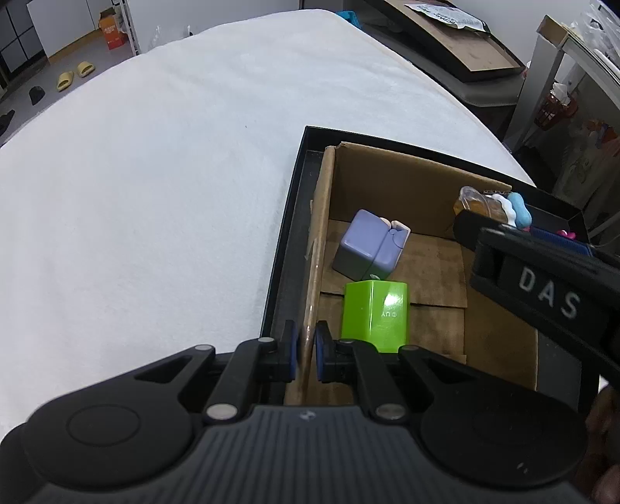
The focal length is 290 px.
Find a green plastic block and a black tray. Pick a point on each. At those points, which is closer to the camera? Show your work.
Green plastic block: at (375, 312), depth ≈ 17.7 cm
Black tray: at (287, 282), depth ≈ 23.1 cm
Depths: 17.7 < 23.1
Answer: green plastic block
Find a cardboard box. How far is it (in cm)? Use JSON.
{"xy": [453, 321], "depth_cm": 22.4}
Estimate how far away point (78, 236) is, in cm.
23.8
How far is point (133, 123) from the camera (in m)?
0.30
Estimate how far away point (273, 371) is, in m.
0.10
